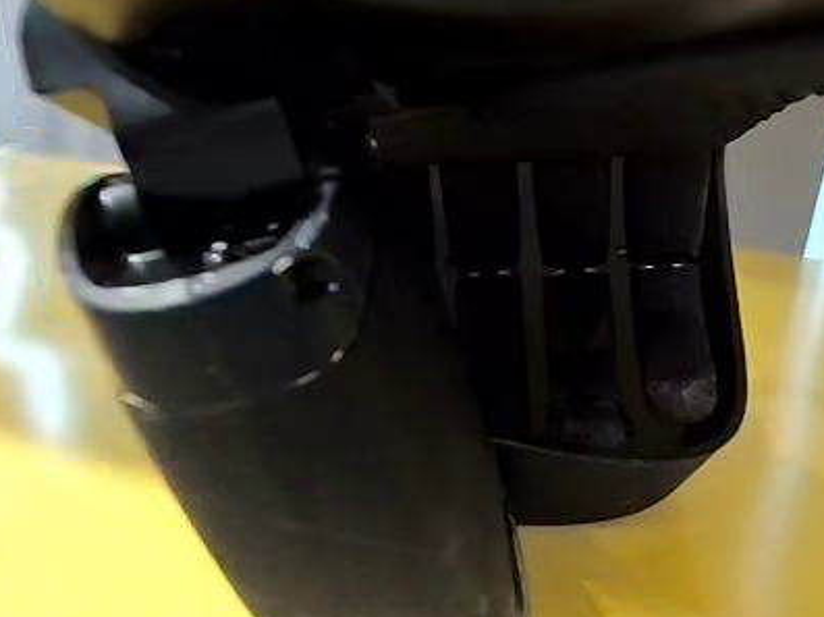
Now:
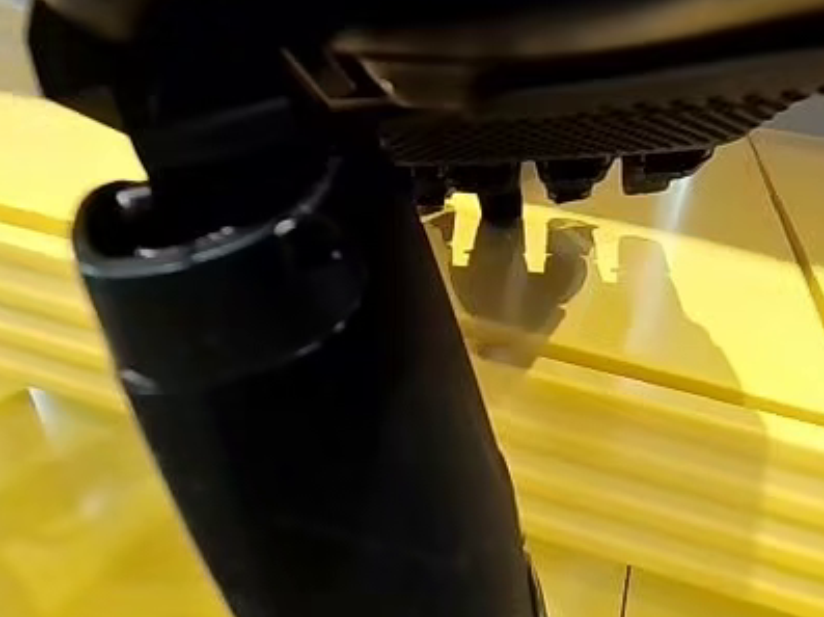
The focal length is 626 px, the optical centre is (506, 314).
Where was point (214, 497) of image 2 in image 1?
on the gripper
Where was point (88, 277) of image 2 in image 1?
on the gripper
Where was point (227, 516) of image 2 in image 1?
on the gripper
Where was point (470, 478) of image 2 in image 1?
on the gripper
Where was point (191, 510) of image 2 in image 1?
on the gripper
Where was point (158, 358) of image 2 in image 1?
on the gripper
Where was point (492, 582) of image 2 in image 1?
on the gripper
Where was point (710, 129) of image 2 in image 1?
on the gripper
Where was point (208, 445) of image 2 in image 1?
on the gripper
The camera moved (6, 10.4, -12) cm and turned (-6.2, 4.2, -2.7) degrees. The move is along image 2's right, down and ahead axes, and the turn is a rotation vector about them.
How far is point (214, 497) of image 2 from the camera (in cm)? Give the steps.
Match in image 1: it moves with the camera, so can't triangulate
Estimated depth ~ 6.4 cm
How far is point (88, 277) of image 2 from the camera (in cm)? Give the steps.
Match in image 1: it moves with the camera, so can't triangulate
Estimated depth ~ 5.5 cm
